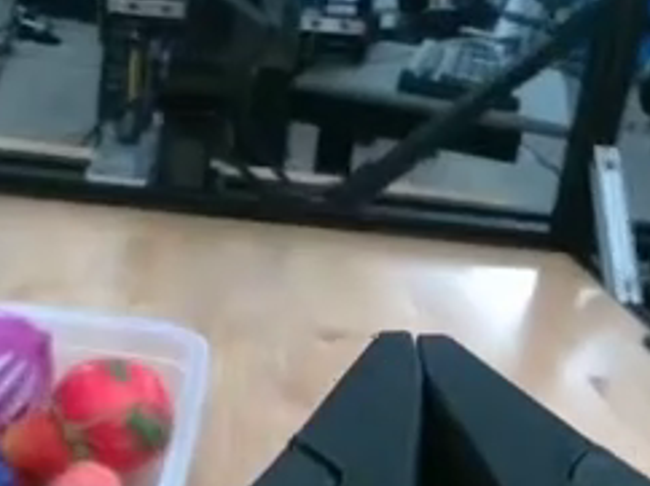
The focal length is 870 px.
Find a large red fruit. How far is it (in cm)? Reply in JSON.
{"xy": [111, 406], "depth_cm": 36.7}
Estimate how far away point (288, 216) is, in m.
0.774
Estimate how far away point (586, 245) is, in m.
0.819
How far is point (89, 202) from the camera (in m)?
0.738
